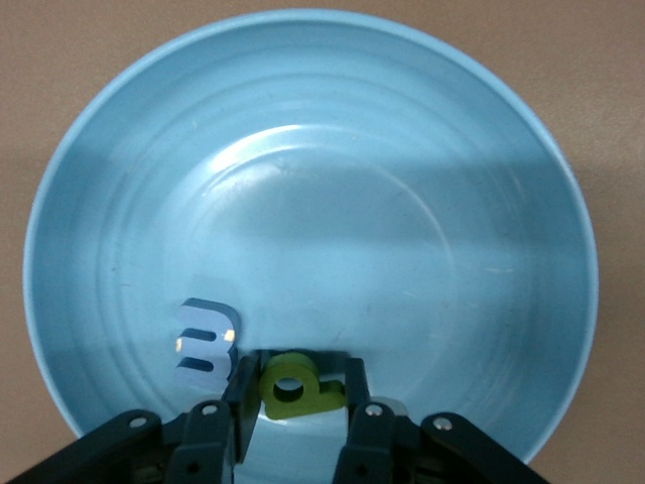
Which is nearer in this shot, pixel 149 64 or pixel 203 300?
pixel 149 64

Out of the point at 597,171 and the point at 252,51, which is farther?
the point at 597,171

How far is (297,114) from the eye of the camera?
141mm

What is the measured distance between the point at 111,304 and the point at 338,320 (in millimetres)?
91

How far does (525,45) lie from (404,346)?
123 mm

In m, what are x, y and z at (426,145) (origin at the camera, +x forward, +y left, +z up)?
(0.141, -0.037, 0.036)

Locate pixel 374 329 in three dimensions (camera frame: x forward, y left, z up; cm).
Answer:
(15.9, -2.0, -3.4)

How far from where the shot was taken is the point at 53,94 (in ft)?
0.488

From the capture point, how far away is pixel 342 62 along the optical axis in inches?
5.09

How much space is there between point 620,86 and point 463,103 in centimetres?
6.7

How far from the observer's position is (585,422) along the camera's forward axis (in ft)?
0.566

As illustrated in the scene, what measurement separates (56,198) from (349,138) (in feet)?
0.340

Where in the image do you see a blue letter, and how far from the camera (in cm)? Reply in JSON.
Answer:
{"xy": [204, 342], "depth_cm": 15.6}

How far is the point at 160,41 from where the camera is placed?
14.4cm

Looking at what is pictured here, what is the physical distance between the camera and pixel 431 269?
0.505ft

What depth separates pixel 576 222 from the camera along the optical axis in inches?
5.01

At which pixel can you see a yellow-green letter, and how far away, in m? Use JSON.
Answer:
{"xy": [294, 384], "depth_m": 0.155}

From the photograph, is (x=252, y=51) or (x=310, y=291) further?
(x=310, y=291)

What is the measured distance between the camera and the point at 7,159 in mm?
154
